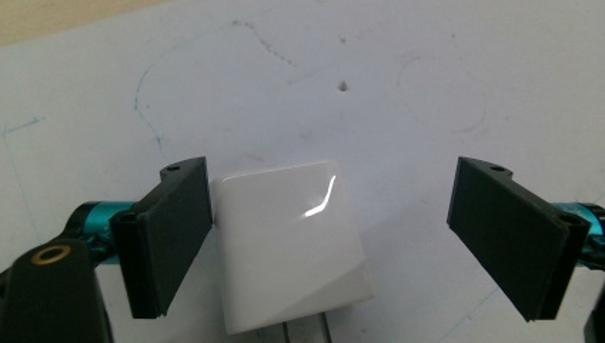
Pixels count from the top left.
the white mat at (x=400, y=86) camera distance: 0.163 m
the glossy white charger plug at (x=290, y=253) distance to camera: 0.095 m
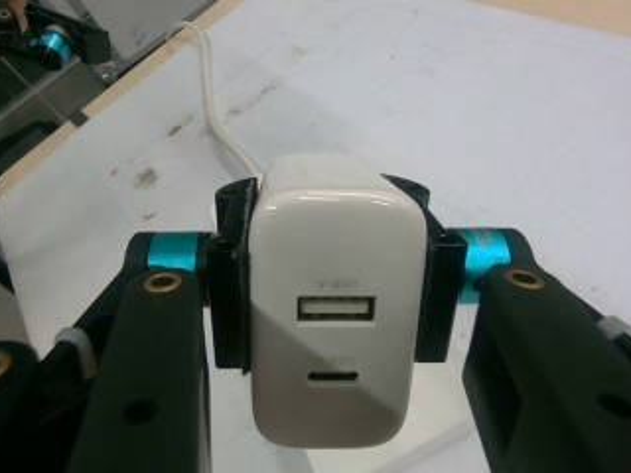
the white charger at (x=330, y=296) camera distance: 0.084 m
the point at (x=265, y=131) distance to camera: 0.403 m
